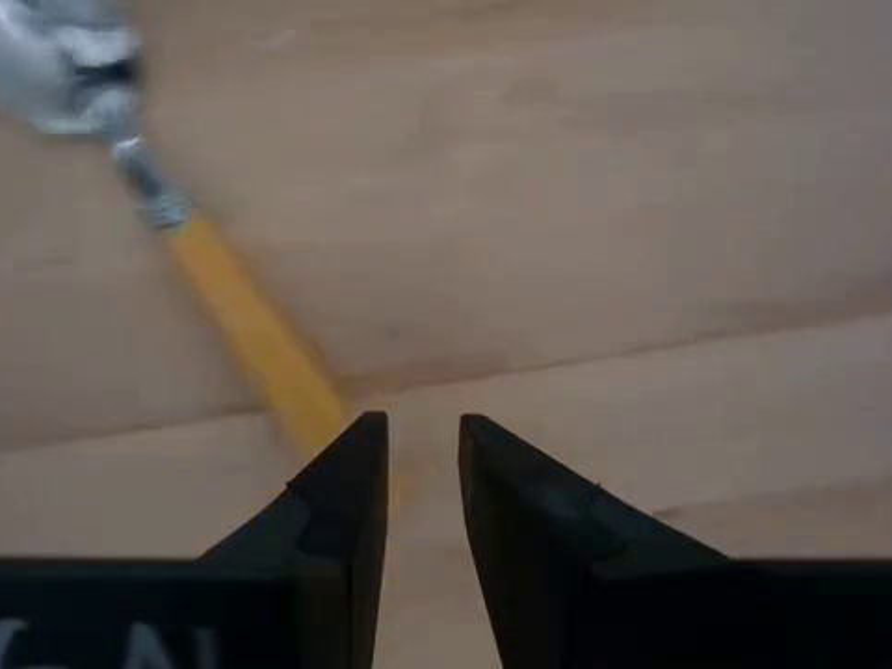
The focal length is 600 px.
Would the gripper be moving away from the spoon @ [231, 305] if it shifted to the right?
=> yes
which side of the image does the yellow handle @ [305, 402] need to move toward to line up with the gripper?
=> right
Does the gripper overshoot the yellow handle @ [305, 402] with its fingertips when it advances 10 centimeters in its pointing direction?
=> yes
